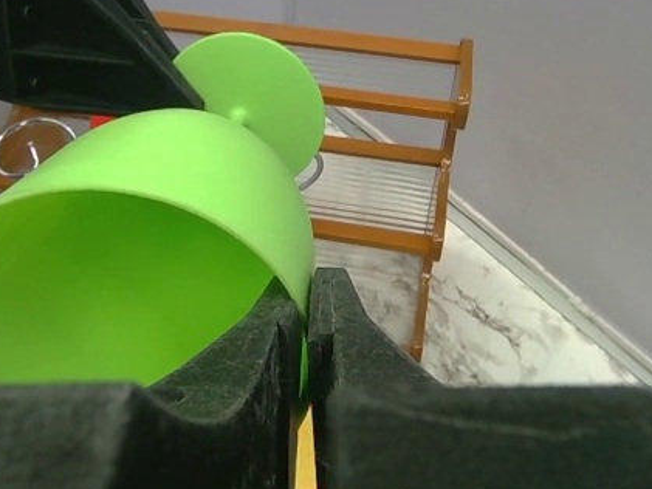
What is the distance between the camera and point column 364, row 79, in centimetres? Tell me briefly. Around 57.5 cm.
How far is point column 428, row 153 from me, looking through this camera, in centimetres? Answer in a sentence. I'd say 66.3 cm.
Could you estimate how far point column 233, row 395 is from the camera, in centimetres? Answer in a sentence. That's 7.5 cm.
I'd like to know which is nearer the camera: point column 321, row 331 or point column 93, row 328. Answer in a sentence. That's point column 321, row 331.
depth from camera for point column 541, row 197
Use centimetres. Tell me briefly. Close to 72.3 cm.
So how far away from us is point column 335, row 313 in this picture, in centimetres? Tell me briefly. 11.0 cm from the camera.
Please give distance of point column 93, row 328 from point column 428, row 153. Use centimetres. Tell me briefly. 53.6 cm or so.
